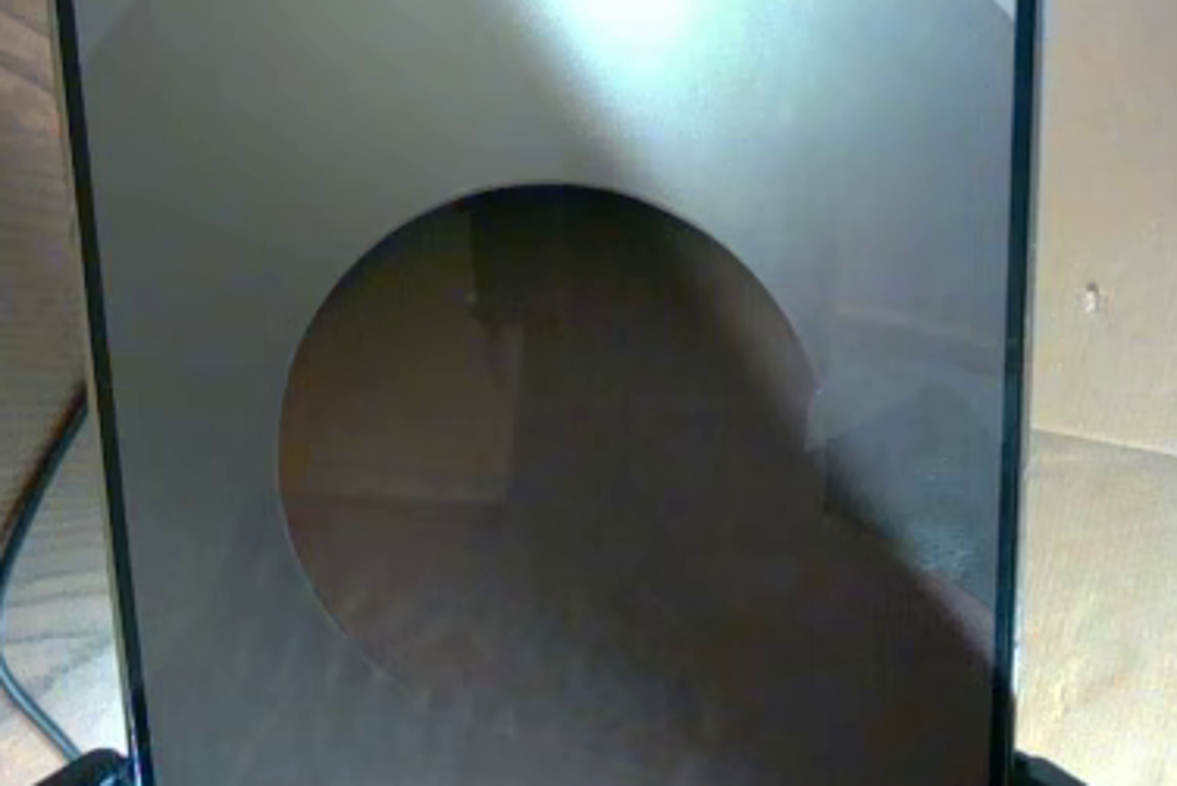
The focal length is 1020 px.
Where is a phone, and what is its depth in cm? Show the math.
Position in the image: (552, 155)
Endpoints: (104, 450), (1018, 450)
Size in pixels = 1018 − 104 = 914 px
True size ≈ 7.5 cm
Distance = focal length × true size / size in pixels = 1020 × 7.5 / 914 = 8.4 cm
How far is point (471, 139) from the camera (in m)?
0.078
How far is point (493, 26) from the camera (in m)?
0.077
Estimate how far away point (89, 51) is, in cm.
7.8
